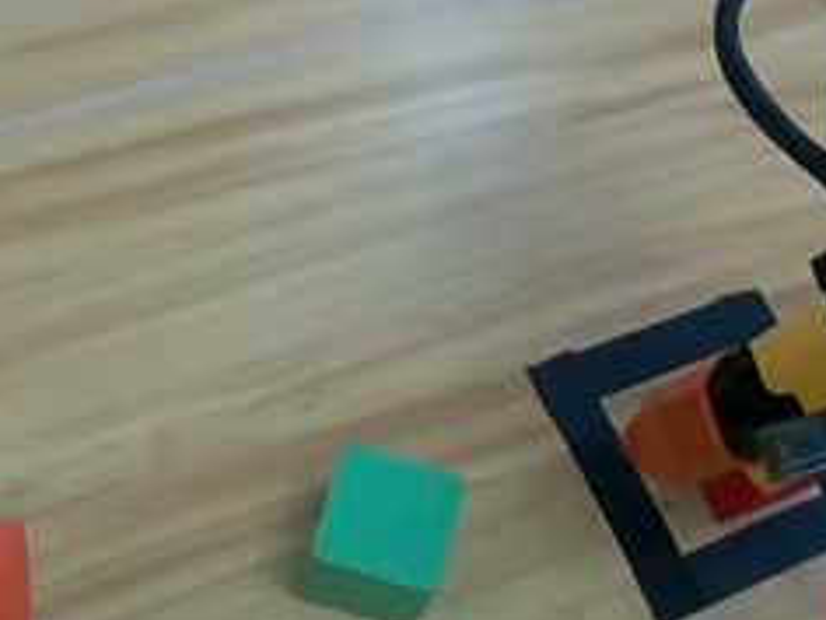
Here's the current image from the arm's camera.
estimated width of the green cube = 42 millimetres
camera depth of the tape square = 490 millimetres
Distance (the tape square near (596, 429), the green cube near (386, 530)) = 109 millimetres
